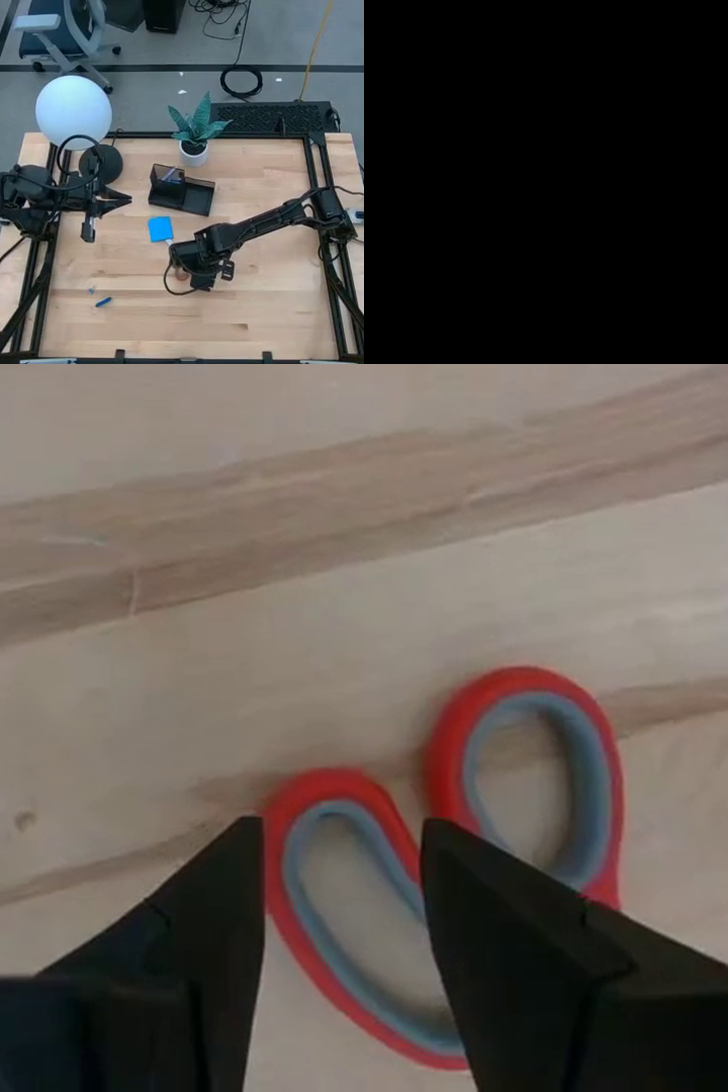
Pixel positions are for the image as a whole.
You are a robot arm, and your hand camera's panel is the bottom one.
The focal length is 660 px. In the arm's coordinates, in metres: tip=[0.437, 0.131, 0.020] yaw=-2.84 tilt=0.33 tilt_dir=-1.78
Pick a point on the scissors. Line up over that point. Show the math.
Scissors: at (450, 771)
Spot straight below the gripper: (312, 817)
Offset right in the image ≈ 0.029 m
Offset up in the image ≈ 0.008 m
Image right, in the arm's axes = (cos(yaw), sin(yaw)) = (cos(-2.84), sin(-2.84)) = (-0.955, -0.297)
Image up, in the arm's axes = (-sin(yaw), cos(yaw)) = (0.297, -0.955)
Move = offset right · image right + offset up · image up = 0.029 · (-0.955, -0.297) + 0.008 · (0.297, -0.955) = (-0.025, -0.016) m
Goal = tip + move = (0.437, 0.131) + (-0.025, -0.016) = (0.412, 0.115) m
Length of the move = √((-0.025)² + (-0.016)²) = 0.030 m
Lined up to begin with (within 0.02 m)? 0.030 ≥ 0.02, so no
